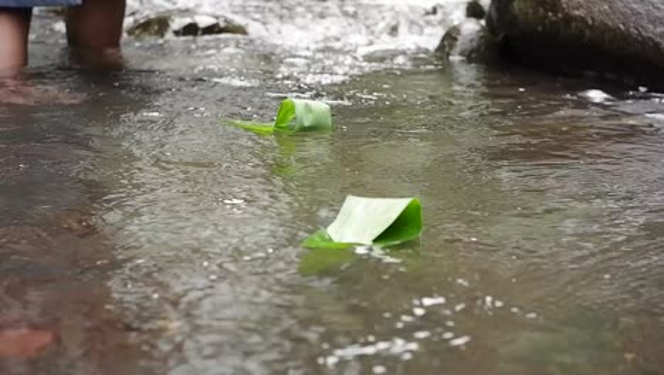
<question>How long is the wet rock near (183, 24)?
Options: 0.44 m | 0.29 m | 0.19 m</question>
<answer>0.29 m</answer>
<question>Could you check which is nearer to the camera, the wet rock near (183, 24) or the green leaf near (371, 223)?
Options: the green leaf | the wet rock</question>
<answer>the green leaf</answer>
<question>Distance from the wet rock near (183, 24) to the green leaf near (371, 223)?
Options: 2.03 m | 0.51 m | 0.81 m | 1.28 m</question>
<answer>2.03 m</answer>
